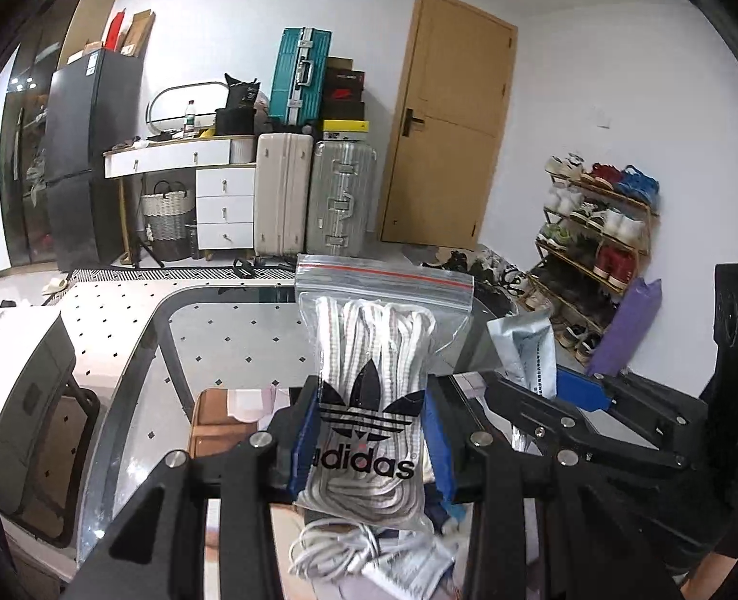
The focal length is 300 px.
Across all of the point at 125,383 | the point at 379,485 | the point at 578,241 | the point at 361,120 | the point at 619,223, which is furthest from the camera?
the point at 361,120

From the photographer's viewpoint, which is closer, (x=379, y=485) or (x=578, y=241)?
(x=379, y=485)

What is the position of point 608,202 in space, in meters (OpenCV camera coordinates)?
(1.236, -0.516, 1.091)

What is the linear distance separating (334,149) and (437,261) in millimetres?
1084

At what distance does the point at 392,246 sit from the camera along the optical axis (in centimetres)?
224.9

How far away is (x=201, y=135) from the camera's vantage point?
120.8cm

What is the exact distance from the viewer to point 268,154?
4.409 feet

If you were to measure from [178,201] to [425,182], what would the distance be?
172.7 centimetres

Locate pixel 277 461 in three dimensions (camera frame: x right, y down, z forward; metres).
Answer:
(-0.025, 0.044, 0.070)

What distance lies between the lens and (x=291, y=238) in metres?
1.622

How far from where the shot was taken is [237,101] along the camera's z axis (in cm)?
119.5

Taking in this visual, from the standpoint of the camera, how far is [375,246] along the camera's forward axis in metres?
2.184

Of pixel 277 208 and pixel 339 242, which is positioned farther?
pixel 339 242

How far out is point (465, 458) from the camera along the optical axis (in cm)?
7.0

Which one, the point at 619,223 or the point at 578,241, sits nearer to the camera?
the point at 619,223

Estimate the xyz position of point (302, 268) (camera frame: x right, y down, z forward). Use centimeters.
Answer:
(-2.9, -1.4, 12.9)

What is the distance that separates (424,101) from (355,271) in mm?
2221

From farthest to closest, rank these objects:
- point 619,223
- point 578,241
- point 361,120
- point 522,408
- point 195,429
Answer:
point 361,120 → point 578,241 → point 619,223 → point 195,429 → point 522,408

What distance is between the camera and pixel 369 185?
156.9cm

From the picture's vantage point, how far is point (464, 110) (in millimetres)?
1853

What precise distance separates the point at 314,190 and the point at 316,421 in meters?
1.581

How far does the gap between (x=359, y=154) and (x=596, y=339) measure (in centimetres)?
159.0

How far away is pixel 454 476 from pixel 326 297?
0.086 m
